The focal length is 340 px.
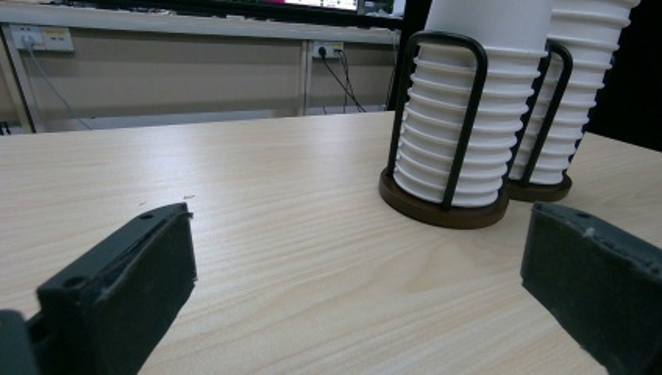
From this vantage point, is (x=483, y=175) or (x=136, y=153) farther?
(x=136, y=153)

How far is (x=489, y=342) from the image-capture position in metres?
0.166

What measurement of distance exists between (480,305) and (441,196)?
83 millimetres

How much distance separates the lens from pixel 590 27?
24.8cm

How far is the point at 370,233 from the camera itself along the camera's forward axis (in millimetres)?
248

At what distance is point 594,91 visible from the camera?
0.270 metres

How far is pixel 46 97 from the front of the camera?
1112 mm

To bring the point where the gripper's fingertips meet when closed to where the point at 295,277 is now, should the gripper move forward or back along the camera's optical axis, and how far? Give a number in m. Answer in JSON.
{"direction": "forward", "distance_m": 0.083}

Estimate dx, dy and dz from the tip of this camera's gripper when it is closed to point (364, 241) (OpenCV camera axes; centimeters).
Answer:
(1.4, 3.0, 12.5)

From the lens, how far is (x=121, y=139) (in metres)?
0.366

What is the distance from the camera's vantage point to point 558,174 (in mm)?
298

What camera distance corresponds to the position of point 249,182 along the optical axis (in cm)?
30.7

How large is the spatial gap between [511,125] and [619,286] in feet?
0.609

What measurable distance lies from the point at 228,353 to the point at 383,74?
1.780 metres

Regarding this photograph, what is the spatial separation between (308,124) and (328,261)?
321 mm

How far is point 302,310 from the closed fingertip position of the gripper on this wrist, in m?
0.086

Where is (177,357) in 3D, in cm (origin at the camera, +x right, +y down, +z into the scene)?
(-6.5, 7.2, 14.3)

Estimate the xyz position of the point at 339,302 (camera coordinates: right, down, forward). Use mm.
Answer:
(4, 61, 182)

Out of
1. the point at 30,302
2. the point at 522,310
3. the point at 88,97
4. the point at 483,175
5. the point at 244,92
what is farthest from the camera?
the point at 244,92

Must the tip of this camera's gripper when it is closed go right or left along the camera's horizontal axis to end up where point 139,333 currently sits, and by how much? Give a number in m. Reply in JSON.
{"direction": "left", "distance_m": 0.048}

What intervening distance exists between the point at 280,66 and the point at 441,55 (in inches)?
56.33

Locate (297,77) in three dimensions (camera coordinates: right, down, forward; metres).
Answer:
(-0.159, -0.522, 1.599)

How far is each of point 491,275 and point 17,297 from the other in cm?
25.9

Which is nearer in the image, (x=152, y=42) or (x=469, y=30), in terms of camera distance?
(x=469, y=30)

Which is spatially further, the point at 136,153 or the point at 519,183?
the point at 136,153

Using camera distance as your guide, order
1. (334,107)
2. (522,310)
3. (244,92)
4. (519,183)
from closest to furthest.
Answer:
(522,310), (519,183), (244,92), (334,107)

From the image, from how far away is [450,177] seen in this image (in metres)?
0.233
